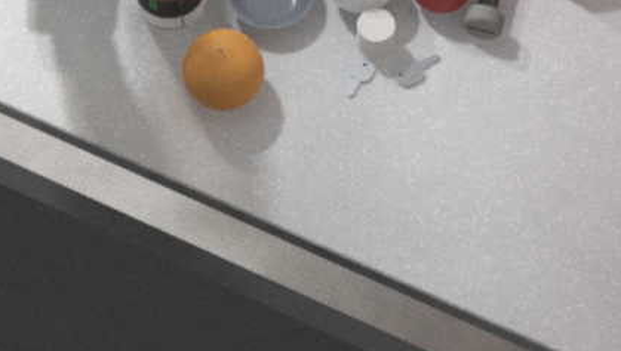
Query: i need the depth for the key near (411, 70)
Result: 1.46 meters
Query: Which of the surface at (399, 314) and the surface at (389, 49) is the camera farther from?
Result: The surface at (399, 314)
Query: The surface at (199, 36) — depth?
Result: 1.43 meters
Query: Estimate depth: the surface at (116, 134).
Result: 1.44 meters
